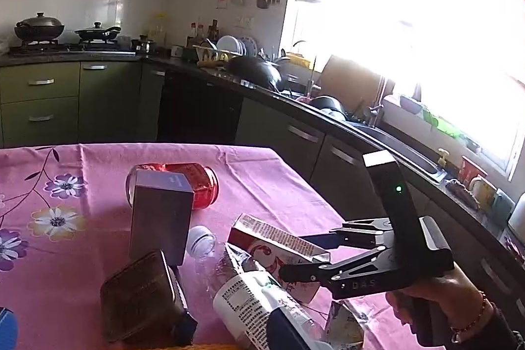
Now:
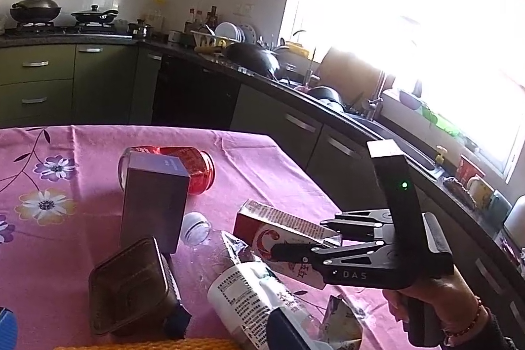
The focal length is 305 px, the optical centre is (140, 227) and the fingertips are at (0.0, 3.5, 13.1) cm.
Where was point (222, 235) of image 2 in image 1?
[226, 246]
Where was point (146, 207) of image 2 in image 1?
[153, 222]
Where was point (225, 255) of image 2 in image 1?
[229, 266]
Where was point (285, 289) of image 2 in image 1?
[286, 296]
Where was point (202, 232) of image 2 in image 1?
[207, 244]
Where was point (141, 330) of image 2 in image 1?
[150, 338]
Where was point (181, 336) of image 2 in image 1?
[188, 342]
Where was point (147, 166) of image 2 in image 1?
[153, 183]
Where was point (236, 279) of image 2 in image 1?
[239, 288]
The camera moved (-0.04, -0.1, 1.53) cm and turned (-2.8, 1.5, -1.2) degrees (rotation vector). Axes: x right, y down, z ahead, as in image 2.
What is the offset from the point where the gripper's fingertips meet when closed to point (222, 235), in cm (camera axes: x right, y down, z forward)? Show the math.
Same point in image 1: (226, 246)
Lens distortion: small
Without the rotation = (226, 246) rotated by (2.8, -1.5, 1.2) degrees = (217, 233)
Shift in x = 217 − 222 = -5 px, too small to triangulate
Depth ≈ 26.2 cm
Right of the camera ≈ 7.2 cm
Down from the camera ≈ 0.7 cm
From the fingertips = (right, down, depth) − fingertips = (7.2, 0.7, 26.2) − (0.0, 3.5, 13.1) = (7.2, -2.8, 13.1) cm
Between the fingers? no
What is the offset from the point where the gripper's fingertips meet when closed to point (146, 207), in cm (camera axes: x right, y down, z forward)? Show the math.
Same point in image 1: (153, 222)
Lens distortion: small
Without the rotation = (153, 222) rotated by (2.8, -1.5, 1.2) degrees = (145, 207)
Shift in x = 145 − 146 = -1 px, too small to triangulate
Depth ≈ 26.2 cm
Right of the camera = (x − centre x) × depth / focal length = (146 − 140) × 26.2 / 305 = 0.5 cm
Down from the camera = (y − centre y) × depth / focal length = (207 − 227) × 26.2 / 305 = -1.7 cm
From the fingertips = (right, down, depth) − fingertips = (0.5, -1.7, 26.2) − (0.0, 3.5, 13.1) = (0.5, -5.2, 13.1) cm
Between the fingers? no
